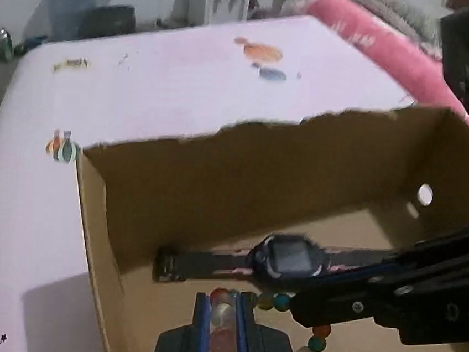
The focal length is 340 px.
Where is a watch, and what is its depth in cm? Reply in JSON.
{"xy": [280, 260], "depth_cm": 24.6}
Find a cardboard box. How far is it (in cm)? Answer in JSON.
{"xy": [342, 178], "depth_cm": 26.4}
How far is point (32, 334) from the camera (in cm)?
20.5
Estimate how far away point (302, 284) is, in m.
0.24
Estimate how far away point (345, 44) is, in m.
0.54
